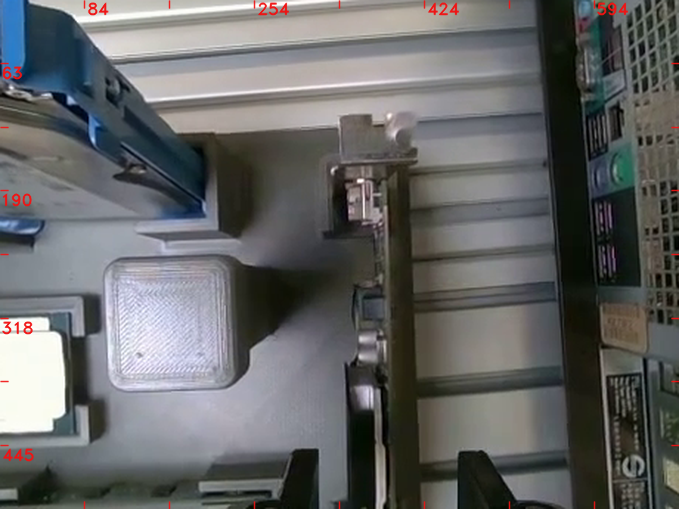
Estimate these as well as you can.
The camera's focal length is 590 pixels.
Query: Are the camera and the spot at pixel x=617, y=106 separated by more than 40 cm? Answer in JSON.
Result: {"value": false}
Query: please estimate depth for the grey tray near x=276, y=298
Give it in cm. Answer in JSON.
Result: {"value_cm": 26.0}
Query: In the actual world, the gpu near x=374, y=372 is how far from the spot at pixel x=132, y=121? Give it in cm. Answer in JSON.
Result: {"value_cm": 10.4}
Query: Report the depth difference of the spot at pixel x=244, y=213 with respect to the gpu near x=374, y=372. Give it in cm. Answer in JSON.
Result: {"value_cm": 7.1}
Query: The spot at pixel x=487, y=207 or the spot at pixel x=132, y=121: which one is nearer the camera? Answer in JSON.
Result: {"value": "spot at pixel x=132, y=121"}
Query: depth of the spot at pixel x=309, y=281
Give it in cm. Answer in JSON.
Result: {"value_cm": 26.1}
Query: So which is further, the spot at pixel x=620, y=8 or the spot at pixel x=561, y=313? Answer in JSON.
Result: {"value": "spot at pixel x=561, y=313"}
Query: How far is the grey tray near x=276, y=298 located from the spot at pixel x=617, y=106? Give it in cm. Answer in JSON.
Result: {"value_cm": 15.7}
